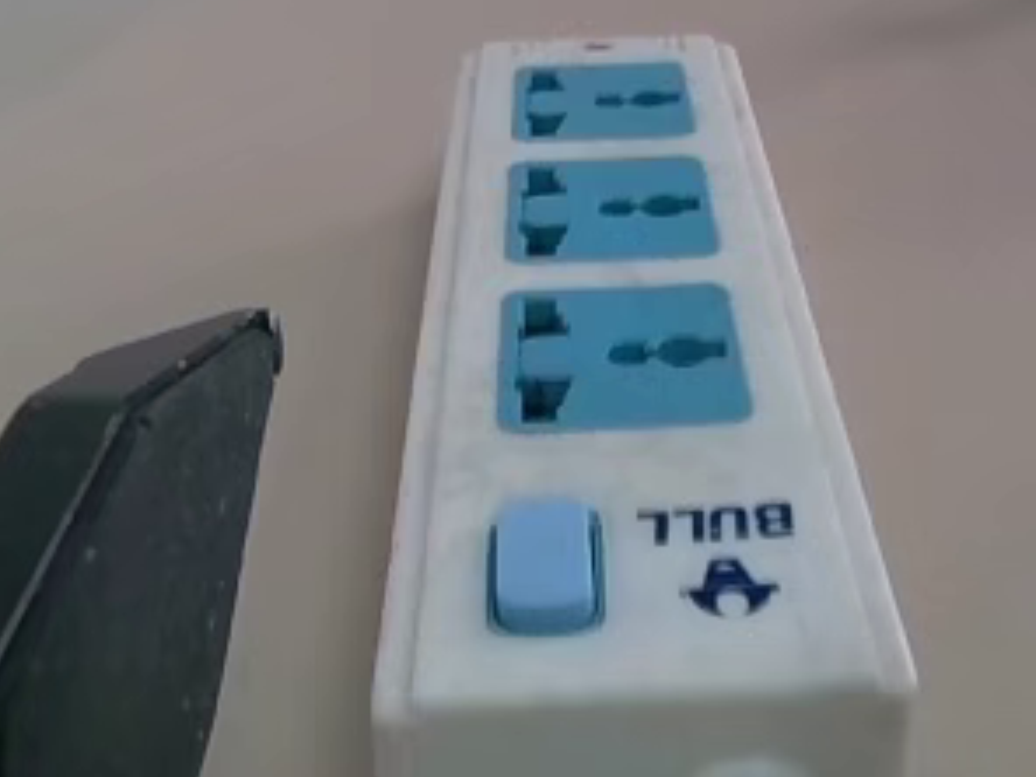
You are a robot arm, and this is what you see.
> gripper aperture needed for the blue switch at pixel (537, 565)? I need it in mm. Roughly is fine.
12 mm
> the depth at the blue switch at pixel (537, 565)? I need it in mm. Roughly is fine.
147 mm
